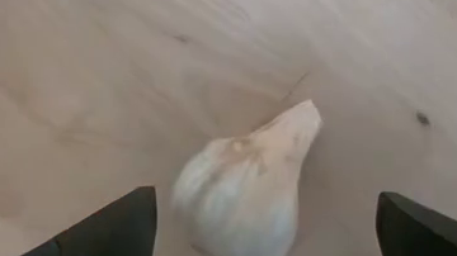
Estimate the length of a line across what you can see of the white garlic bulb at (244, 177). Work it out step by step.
Actual span ≈ 4.1 cm
Opposite edges: (185, 164), (298, 190)
Apparent span = √((298 - 185)² + (190 - 164)²) = 116 px
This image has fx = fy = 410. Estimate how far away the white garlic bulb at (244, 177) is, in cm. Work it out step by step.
Depth = focal length × actual span / apparent span = 410 × 4.1 / 116 = 14.5 cm
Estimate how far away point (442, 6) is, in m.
0.150
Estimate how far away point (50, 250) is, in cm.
6.9
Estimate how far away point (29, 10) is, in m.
0.173
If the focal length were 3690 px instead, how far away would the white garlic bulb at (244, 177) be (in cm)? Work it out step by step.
Depth = focal length × actual span / apparent span = 3690 × 4.1 / 116 = 130.4 cm
